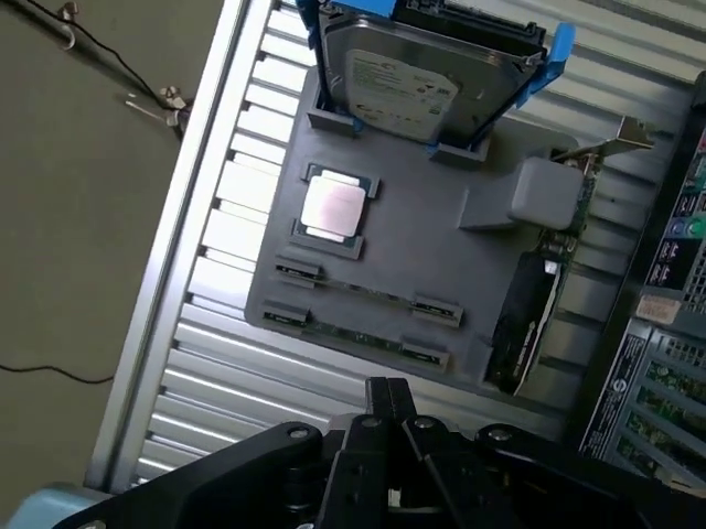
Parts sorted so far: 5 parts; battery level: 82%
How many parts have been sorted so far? 5 parts
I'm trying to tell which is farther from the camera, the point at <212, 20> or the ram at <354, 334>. The point at <212, 20>.
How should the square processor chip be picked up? Gently, by its edges
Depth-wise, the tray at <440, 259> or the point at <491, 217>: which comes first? The point at <491, 217>.
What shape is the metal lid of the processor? It is roughly square with rounded corners.
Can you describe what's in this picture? A black gripper points toward a grey holder carrying computer parts, including a processor, memory sticks and a hard drive, on a ridged metal surface.
